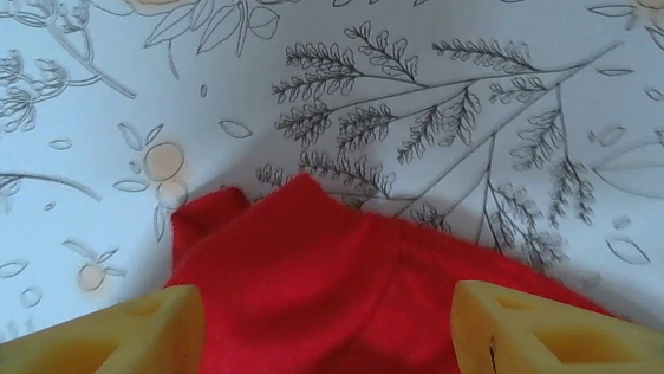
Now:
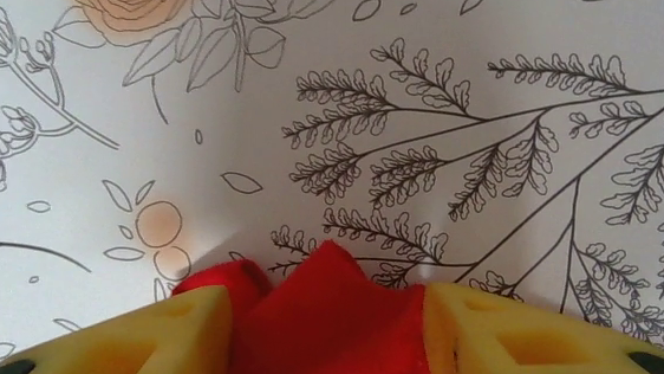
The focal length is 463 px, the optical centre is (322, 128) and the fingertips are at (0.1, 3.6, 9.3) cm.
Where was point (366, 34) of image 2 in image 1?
[342, 17]
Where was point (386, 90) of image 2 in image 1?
[355, 60]
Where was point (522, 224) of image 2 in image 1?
[452, 168]
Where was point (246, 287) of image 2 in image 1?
[232, 211]
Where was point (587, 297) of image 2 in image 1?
[498, 226]
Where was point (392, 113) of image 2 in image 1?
[358, 78]
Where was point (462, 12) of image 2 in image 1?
[415, 4]
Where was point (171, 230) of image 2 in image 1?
[174, 166]
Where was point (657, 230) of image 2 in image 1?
[549, 174]
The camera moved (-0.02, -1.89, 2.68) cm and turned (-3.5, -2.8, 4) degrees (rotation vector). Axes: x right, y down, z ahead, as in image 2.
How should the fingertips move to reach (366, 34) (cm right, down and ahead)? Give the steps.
Same point in image 1: (342, 17)
Lens distortion: small
Corrected for the turn = (342, 17) rotated by (3.5, 2.8, -4) degrees = (356, -16)
Parallax in y = -16 − 34 = -50 px
Pixels from centre = -16 − 128 = -144 px
Depth = (focal length × move down − pixels from centre × move ahead) / parallax = (463 × (-1.89) − (-144) × 2.68) / (-50) = (-875.07 − (-385.92)) / (-50) = -489.15 / (-50) = 9.8 cm
Right of the camera = (x − centre x) × depth / focal length = (366 − 322) × 9.8 / 463 = 0.9 cm
Down from the camera = (y − centre y) × depth / focal length = (34 − 128) × 9.8 / 463 = -2.0 cm
Offset = (right, down, depth) − fingertips = (0.9, -2.0, 9.8) − (0.1, 3.6, 9.3) = (0.8, -5.6, 0.5) cm
Between the fingers? no
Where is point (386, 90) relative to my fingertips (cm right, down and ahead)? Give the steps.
Same point in image 1: (355, 60)
Lens distortion: small
Corrected for the turn = (355, 60) rotated by (3.5, 2.8, -4) degrees = (372, 27)
Parallax in y = 27 − 90 = -63 px
Pixels from centre = 27 − 128 = -101 px
Depth = (focal length × move down − pixels from centre × move ahead) / parallax = (463 × (-1.89) − (-101) × 2.68) / (-63) = (-875.07 − (-270.68)) / (-63) = -604.39 / (-63) = 9.6 cm
Right of the camera = (x − centre x) × depth / focal length = (386 − 322) × 9.6 / 463 = 1.3 cm
Down from the camera = (y − centre y) × depth / focal length = (90 − 128) × 9.6 / 463 = -0.8 cm
Offset = (right, down, depth) − fingertips = (1.3, -0.8, 9.6) − (0.1, 3.6, 9.3) = (1.2, -4.4, 0.3) cm
Between the fingers? no
